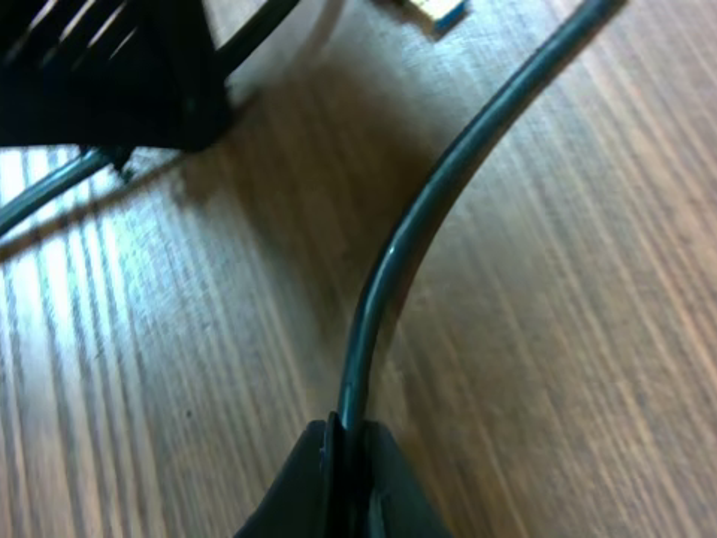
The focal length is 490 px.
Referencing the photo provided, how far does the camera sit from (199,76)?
105 millimetres

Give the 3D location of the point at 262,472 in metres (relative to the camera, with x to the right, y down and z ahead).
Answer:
(-0.021, 0.045, 0.107)

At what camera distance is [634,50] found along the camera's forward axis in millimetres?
116

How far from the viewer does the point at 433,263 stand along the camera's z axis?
0.365ft

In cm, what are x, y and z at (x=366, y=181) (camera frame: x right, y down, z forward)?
(0.2, -2.1, 11.7)

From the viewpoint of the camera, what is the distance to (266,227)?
0.118 metres

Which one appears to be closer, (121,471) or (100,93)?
(100,93)

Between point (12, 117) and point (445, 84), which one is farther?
point (445, 84)

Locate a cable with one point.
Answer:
(390, 256)

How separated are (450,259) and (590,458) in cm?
5.0

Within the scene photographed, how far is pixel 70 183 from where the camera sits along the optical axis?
4.92 inches

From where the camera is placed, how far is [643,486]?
0.319ft

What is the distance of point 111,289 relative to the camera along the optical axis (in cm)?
12.0

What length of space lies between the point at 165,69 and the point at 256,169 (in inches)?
1.25

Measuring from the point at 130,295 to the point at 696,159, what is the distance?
0.137 meters

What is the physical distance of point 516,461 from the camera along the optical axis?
10.1cm

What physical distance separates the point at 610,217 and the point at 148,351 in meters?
0.112

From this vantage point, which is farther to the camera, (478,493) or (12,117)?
(478,493)
